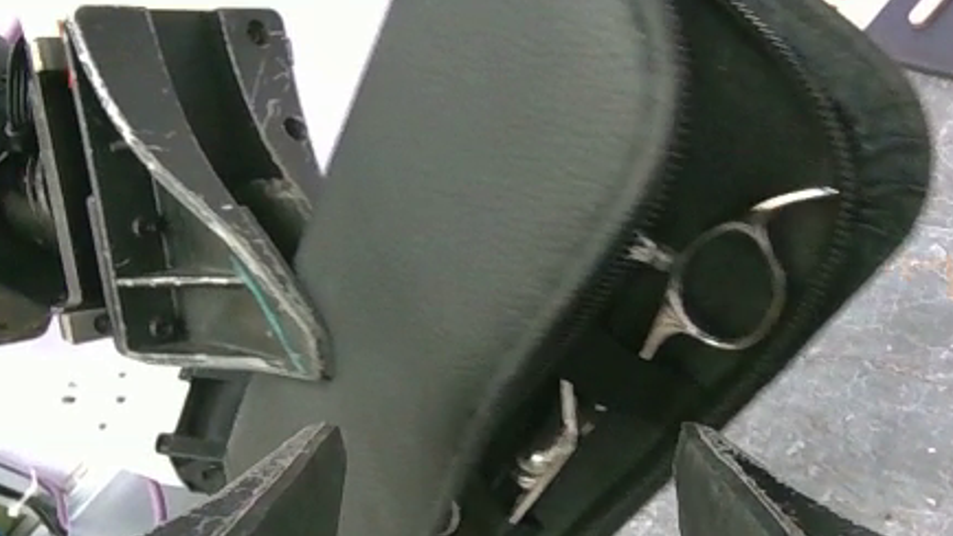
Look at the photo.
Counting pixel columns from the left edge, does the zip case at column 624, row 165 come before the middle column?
No.
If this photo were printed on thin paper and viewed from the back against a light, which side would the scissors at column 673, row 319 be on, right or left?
Left.
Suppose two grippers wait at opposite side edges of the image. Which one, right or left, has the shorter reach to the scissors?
Right.
